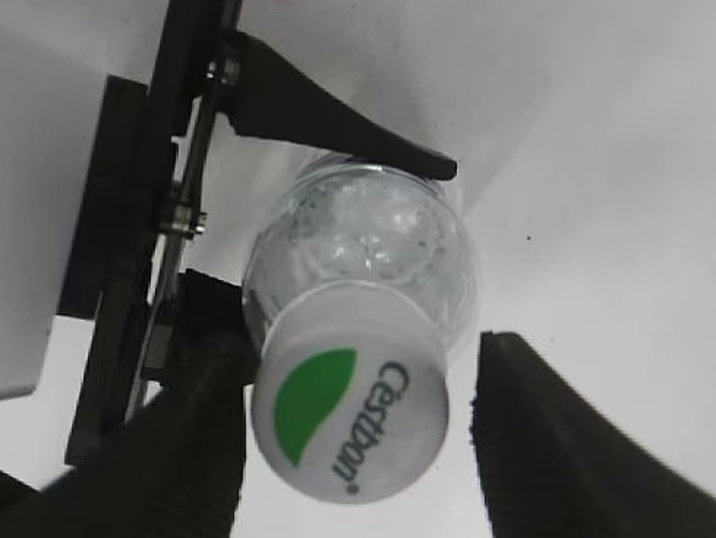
### How far sideways must you move the gripper to be aligned with the white cap located at (349,411)?
Approximately 0.2 cm to the left.

### Tell me how far into the scene the white cap located at (349,411) sits, measured from the camera.
11.0 cm, roughly.

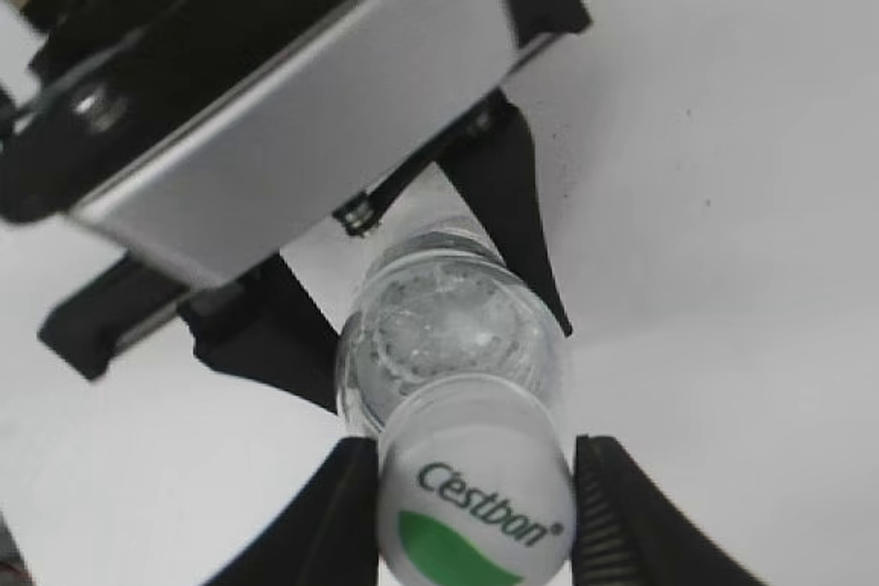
### Tell me how far into the scene the white cap located at (475,516) sits, measured from the camera.
10.9 cm, roughly.

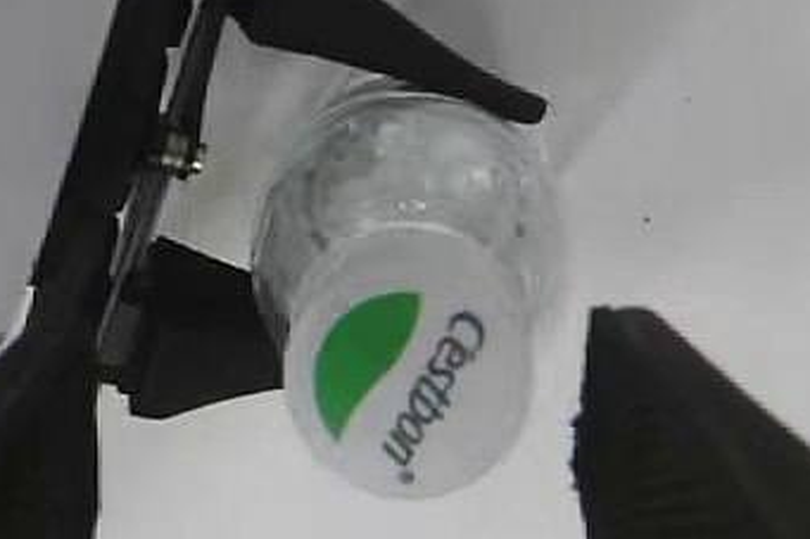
### Tell me how far into the scene the cap located at (412,369) sits, measured from the camera.
13.9 cm, roughly.

